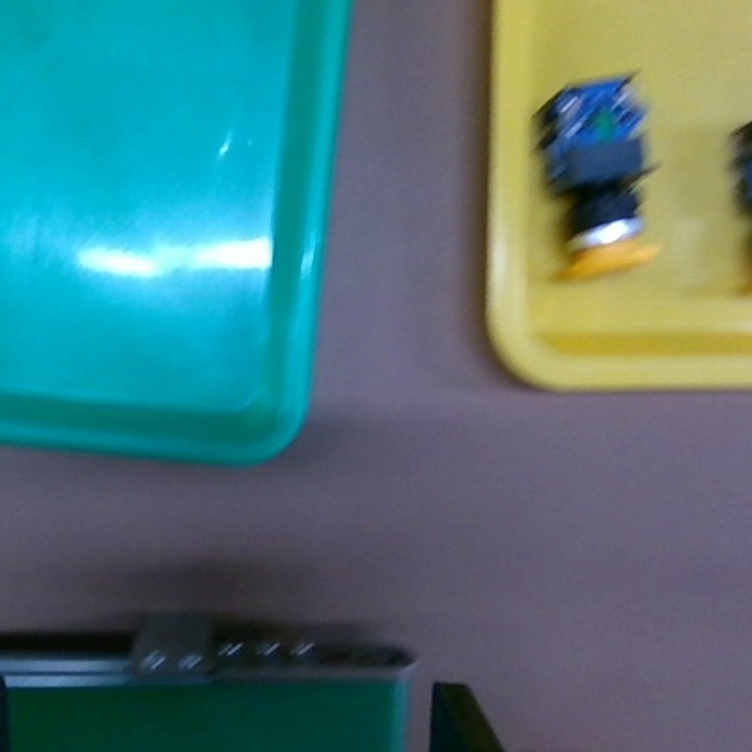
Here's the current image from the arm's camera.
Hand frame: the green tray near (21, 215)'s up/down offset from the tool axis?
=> up 14.0 cm
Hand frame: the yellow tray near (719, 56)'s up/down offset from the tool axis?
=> up 21.5 cm
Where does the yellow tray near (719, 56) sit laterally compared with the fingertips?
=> right 21.9 cm
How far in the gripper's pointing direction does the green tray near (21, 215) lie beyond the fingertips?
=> 17.5 cm
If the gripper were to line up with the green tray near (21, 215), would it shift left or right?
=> left
